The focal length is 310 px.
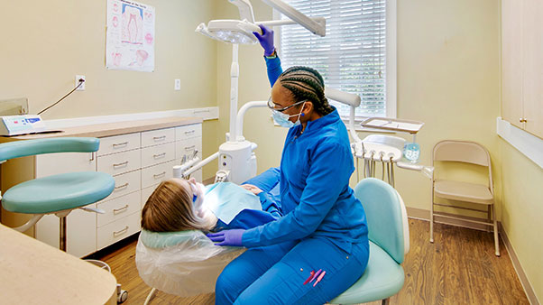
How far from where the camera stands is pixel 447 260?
2.13 metres

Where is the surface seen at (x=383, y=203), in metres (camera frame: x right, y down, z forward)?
(0.43, 0.19, 1.17)

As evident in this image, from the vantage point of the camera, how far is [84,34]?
2.22m

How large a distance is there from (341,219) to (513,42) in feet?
5.61

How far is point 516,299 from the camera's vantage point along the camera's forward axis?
5.54 ft

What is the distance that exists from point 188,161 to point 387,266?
1202 millimetres

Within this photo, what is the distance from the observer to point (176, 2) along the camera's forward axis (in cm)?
304

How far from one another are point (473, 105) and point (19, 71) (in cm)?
329

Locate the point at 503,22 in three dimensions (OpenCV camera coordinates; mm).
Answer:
(1612, -905, 2143)

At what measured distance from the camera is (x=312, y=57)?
10.5ft

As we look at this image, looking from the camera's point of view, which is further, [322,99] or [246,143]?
[246,143]

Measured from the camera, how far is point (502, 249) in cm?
227

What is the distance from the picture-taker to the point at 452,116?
2650 mm

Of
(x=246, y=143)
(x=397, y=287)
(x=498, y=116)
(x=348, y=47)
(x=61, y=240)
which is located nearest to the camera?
(x=397, y=287)

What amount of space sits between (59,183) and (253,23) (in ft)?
3.90

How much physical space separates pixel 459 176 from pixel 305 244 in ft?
7.30

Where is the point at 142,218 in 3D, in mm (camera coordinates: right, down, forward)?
(-488, 252, 1173)

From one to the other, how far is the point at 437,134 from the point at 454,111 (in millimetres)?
232

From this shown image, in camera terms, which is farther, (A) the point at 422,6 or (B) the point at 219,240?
(A) the point at 422,6

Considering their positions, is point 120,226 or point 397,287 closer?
point 397,287

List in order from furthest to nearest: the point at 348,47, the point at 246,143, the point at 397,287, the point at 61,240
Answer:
the point at 348,47
the point at 246,143
the point at 61,240
the point at 397,287

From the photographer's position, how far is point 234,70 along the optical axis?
6.63 feet

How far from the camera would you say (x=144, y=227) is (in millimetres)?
1155
